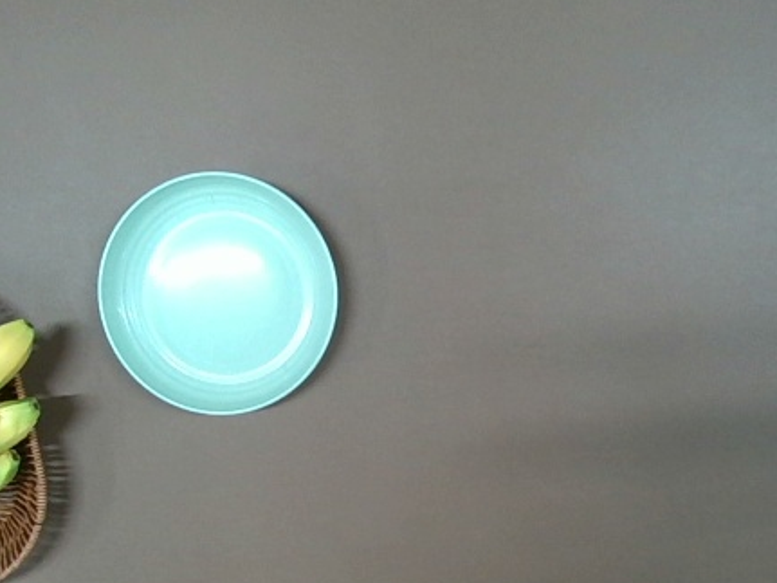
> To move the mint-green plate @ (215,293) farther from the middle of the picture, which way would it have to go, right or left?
left
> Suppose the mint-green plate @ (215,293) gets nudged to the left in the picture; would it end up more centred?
no
